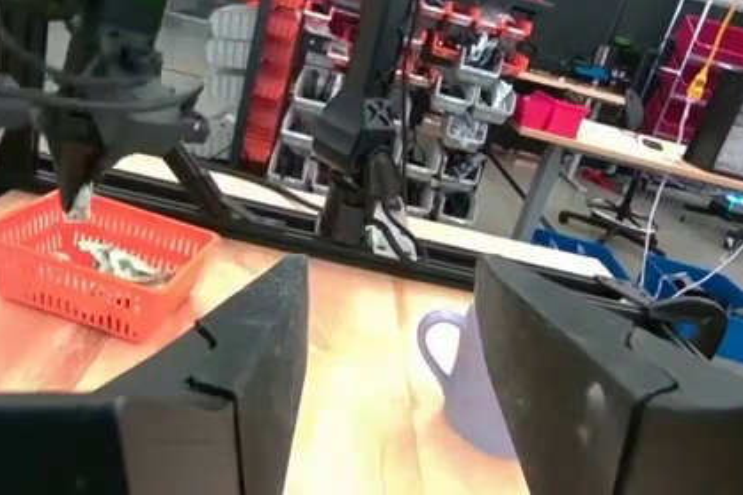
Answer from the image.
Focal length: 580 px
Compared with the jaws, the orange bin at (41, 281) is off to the left.
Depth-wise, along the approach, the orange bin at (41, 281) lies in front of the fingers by 11 inches.
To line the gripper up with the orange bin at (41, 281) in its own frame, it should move 9 inches to the left and 6 inches down.
